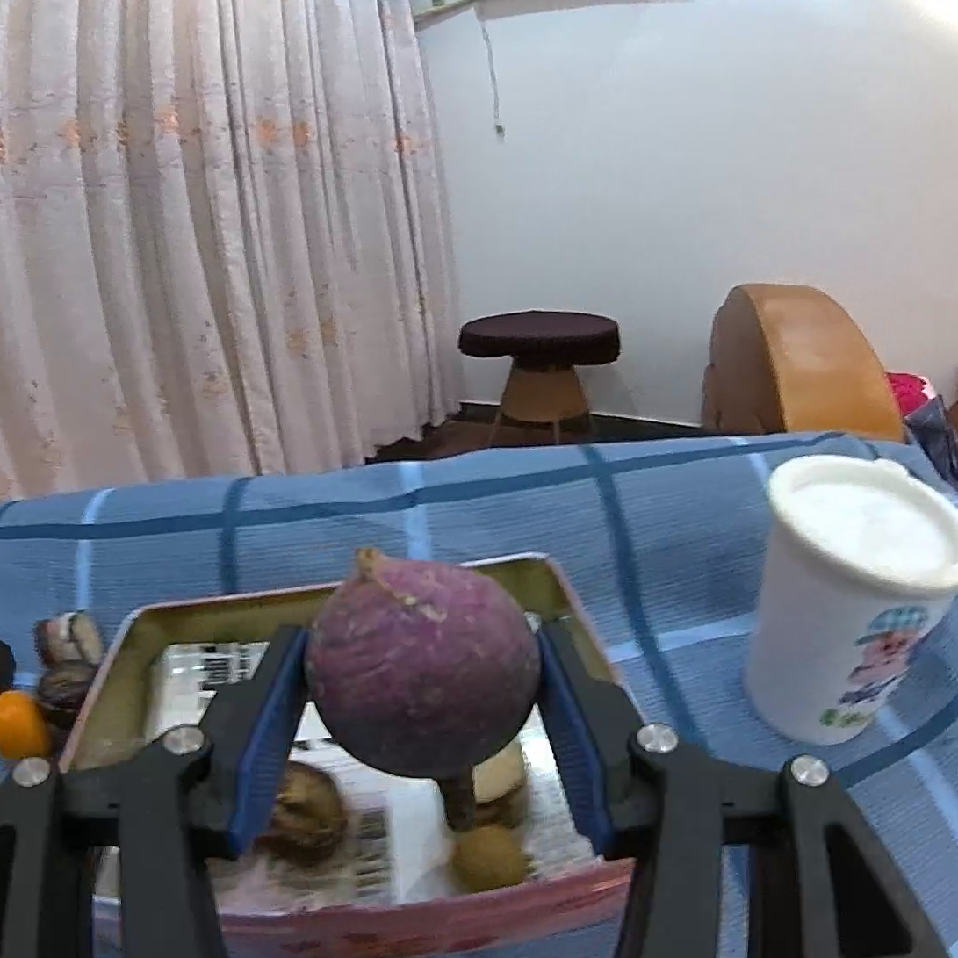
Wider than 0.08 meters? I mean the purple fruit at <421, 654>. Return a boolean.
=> false
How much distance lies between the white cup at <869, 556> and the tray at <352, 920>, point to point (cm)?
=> 19.1 centimeters
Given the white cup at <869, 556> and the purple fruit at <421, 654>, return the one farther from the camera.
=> the white cup
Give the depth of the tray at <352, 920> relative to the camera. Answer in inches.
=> 4.1 inches
